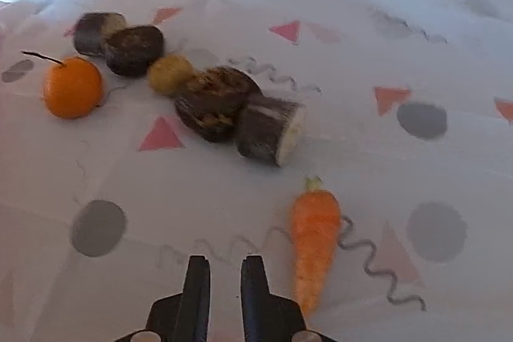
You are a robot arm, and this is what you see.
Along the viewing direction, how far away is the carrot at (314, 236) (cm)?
15.2 cm or so.
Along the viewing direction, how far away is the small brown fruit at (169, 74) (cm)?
21.6 cm or so.
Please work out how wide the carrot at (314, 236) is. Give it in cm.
Close to 2.0 cm.
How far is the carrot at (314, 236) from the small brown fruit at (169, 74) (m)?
Straight line: 0.125 m.
